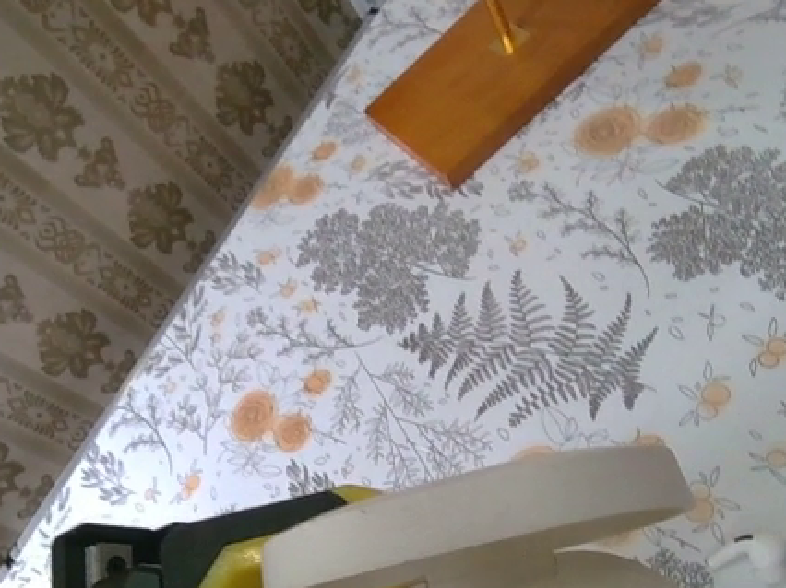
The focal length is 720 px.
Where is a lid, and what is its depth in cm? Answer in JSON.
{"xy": [480, 520], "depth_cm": 8.4}
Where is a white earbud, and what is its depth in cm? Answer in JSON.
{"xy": [766, 552], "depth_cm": 31.8}
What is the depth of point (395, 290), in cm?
50.3
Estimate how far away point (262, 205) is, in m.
0.62
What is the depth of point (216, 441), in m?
0.53
